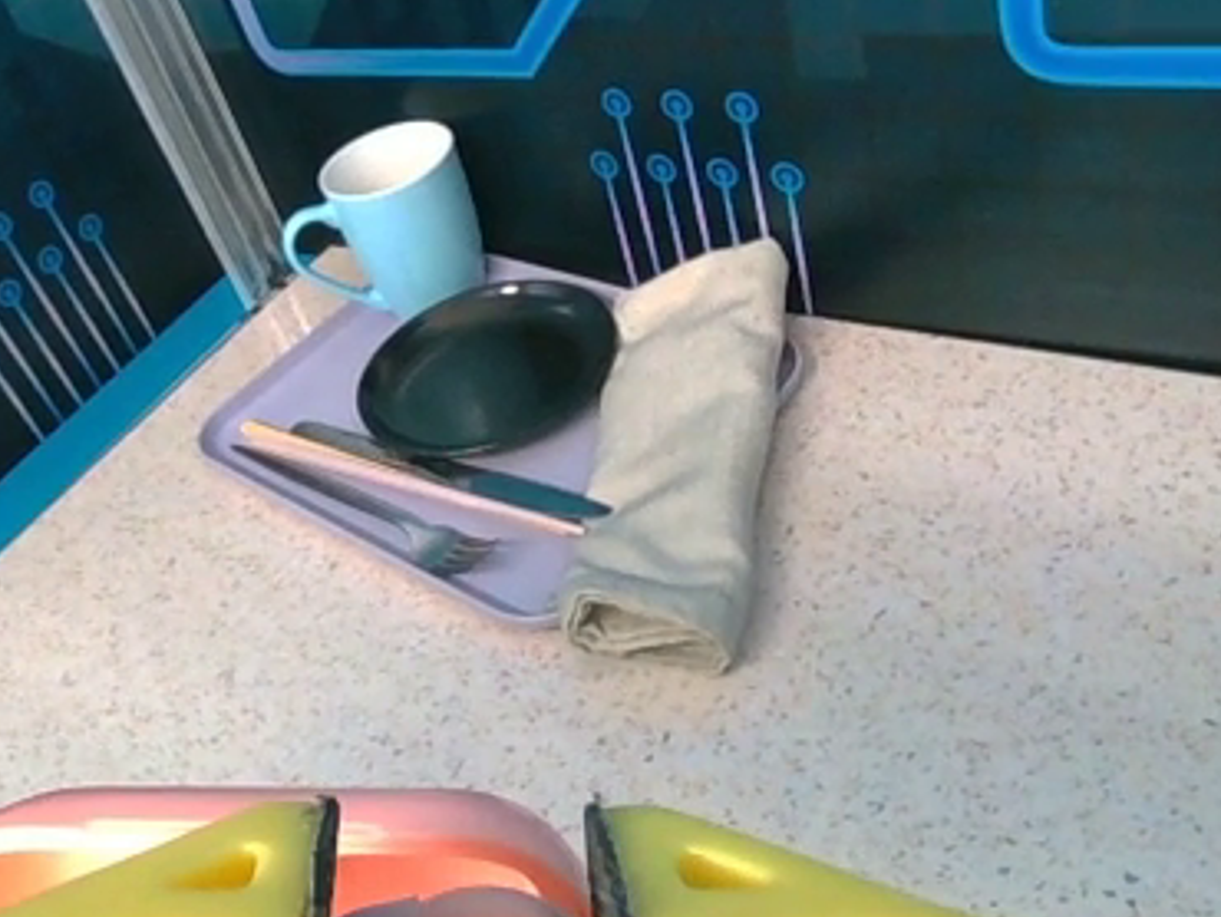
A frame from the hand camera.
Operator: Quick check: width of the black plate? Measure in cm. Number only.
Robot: 14.2
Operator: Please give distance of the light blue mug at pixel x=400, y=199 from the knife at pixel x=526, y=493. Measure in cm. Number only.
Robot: 19.6
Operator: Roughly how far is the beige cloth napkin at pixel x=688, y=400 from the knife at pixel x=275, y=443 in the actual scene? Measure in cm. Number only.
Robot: 24.7
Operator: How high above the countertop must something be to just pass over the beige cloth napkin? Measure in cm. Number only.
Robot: 4.6
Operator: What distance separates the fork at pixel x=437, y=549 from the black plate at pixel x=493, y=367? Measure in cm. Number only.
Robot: 13.6
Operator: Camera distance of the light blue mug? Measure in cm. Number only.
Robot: 73.9
